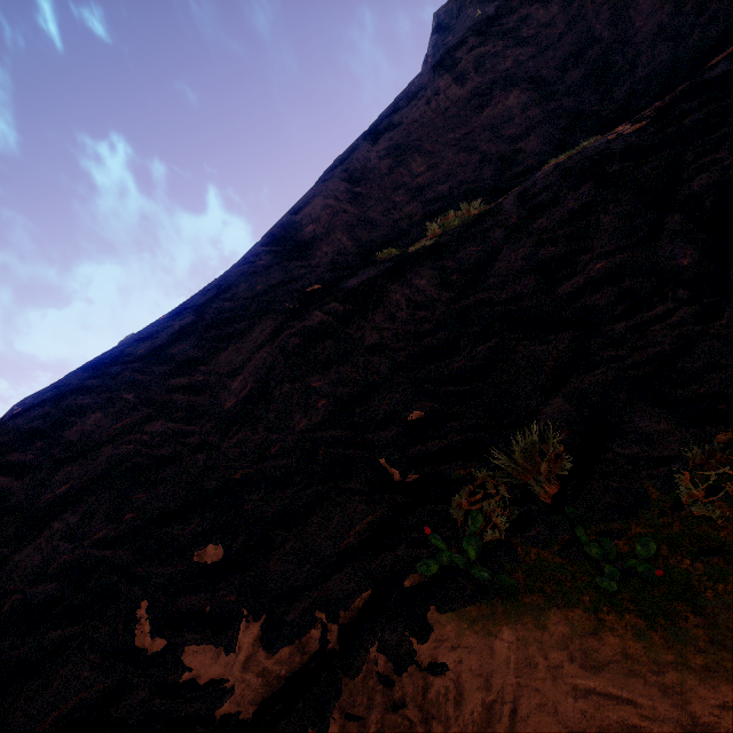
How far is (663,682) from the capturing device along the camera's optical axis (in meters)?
1.96

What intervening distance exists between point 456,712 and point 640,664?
1.10m

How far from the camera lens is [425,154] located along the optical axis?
1071cm

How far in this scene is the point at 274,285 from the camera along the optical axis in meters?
8.80

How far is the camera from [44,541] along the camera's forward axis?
5031 millimetres

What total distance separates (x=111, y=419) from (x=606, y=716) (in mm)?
7564

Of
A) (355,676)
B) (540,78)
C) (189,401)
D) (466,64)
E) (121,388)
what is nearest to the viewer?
(355,676)

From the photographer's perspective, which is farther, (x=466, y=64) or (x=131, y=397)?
(x=466, y=64)

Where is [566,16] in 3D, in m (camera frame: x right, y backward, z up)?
(5.54, -10.16, 9.70)

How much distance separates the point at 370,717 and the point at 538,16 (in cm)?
1580

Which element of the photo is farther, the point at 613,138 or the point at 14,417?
the point at 14,417

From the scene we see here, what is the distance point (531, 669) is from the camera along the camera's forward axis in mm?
2303

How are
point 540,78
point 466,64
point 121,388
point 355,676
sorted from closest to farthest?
point 355,676 < point 121,388 < point 540,78 < point 466,64

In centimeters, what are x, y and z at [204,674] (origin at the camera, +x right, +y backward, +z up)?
(-140, -317, -266)

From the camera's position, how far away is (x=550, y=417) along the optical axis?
4105 millimetres

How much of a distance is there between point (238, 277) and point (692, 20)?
11.7m

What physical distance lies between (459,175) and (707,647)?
1046 centimetres

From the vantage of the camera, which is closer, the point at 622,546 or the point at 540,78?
the point at 622,546

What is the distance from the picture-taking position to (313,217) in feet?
34.5

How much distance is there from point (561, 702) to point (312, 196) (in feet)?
38.2

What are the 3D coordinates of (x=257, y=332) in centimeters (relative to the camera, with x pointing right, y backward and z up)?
(-219, -735, 68)

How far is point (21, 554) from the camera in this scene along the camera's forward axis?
4992mm

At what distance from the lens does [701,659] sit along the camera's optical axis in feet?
6.44
